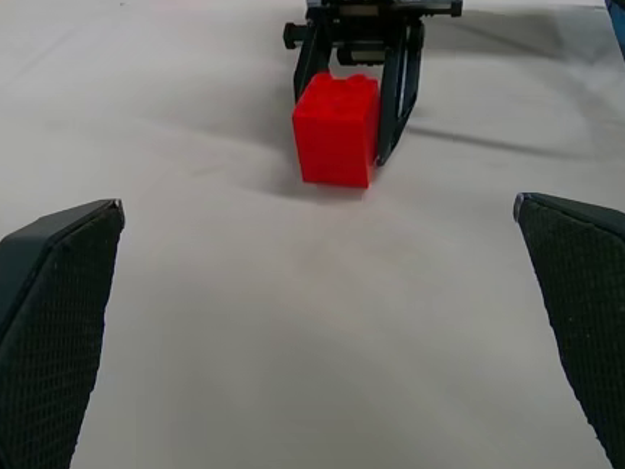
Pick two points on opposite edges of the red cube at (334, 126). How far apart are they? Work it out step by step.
Real size ≈ 4.9 cm
Edge pixels: (330, 185), (339, 78)
Size in the image = √((339 - 330)² + (185 - 78)²) = 107 px
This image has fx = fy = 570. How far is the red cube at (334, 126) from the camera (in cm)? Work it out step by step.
Distance = focal length · real size / size in the image = 570 · 4.9 / 107 = 26.1 cm
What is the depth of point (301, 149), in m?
0.259
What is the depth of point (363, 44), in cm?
29.9
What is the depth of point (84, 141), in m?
0.331
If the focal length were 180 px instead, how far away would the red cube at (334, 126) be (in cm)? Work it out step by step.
Distance = focal length · real size / size in the image = 180 · 4.9 / 107 = 8.2 cm
